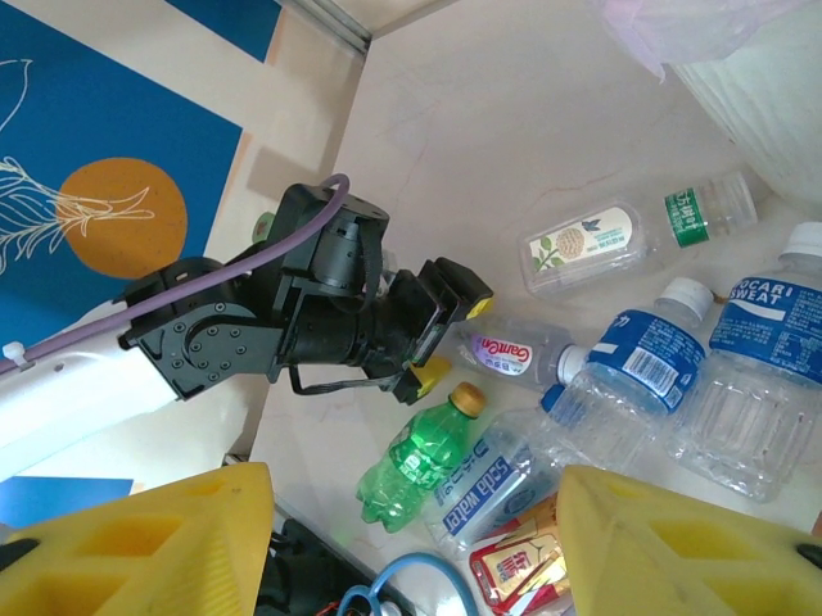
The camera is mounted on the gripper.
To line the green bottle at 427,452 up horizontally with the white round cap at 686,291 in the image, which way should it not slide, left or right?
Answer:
Left
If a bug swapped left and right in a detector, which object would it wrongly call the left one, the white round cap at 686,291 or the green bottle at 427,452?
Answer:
The white round cap
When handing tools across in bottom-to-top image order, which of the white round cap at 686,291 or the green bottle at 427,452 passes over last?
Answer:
The white round cap
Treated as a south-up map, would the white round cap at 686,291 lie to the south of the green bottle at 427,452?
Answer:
Yes
